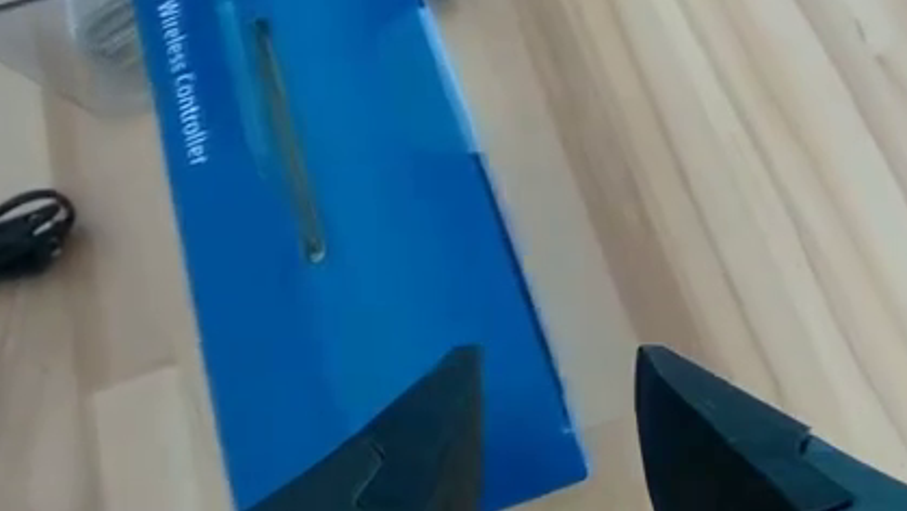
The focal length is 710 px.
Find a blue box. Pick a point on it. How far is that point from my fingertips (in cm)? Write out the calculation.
Where the fingertips would meet: at (571, 372), depth ≈ 10.9 cm
Blue box: at (323, 182), depth ≈ 14.2 cm
Forward = object depth − fingertip depth = 14.2 − 10.9 = 3.3 cm
Right of the fingertips ≈ -4.7 cm
Down from the fingertips ≈ -3.2 cm
Distance = √(forward² + right² + down²) = √(3.3² + (-4.7)² + (-3.2)²) = 6.6 cm
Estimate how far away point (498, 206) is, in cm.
14.1
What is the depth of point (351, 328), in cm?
13.2
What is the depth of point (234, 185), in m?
0.144
